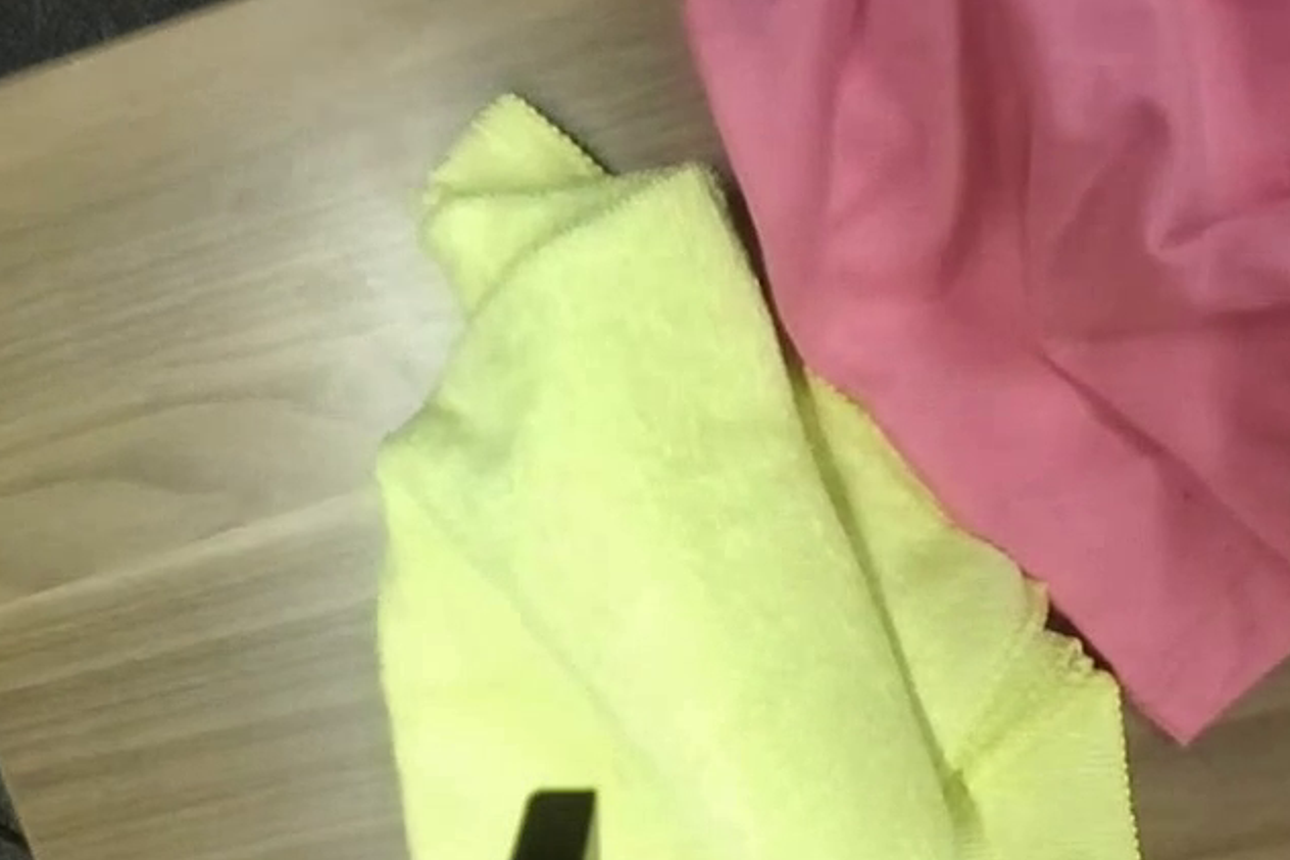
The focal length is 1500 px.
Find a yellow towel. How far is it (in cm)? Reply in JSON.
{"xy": [703, 632], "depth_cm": 28.5}
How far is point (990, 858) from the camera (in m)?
0.329
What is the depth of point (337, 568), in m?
0.333
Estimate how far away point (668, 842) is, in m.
0.330
